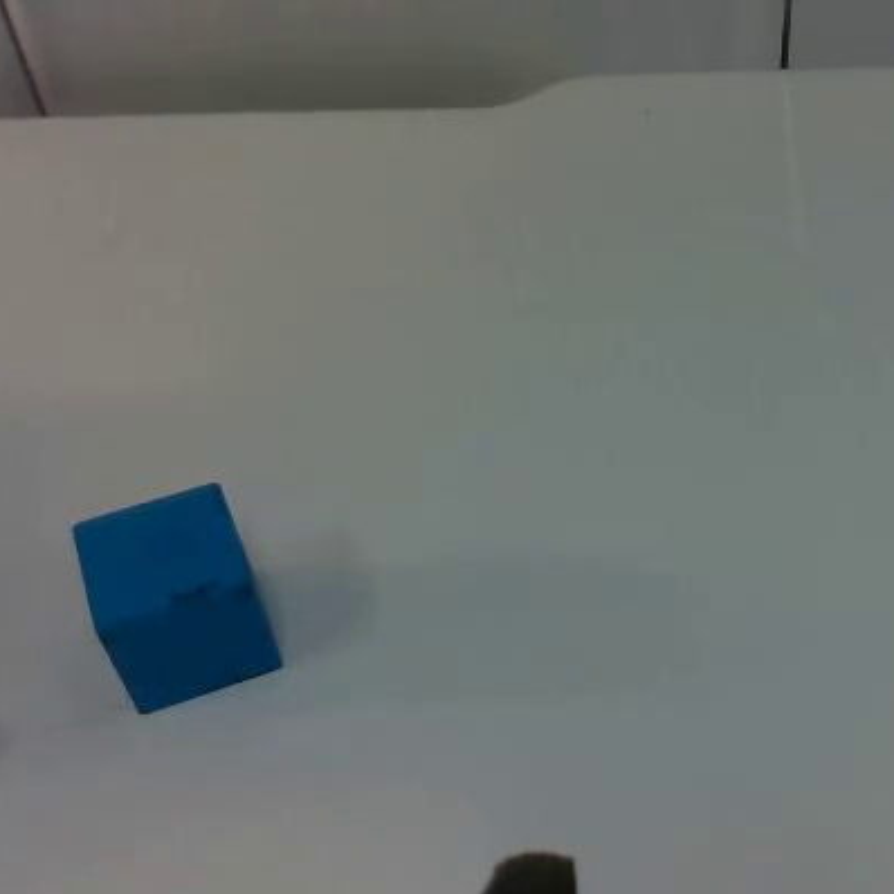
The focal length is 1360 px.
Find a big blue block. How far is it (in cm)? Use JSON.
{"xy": [176, 594], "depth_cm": 43.5}
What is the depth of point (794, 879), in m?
0.42
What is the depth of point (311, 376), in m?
0.58
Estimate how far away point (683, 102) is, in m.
0.71
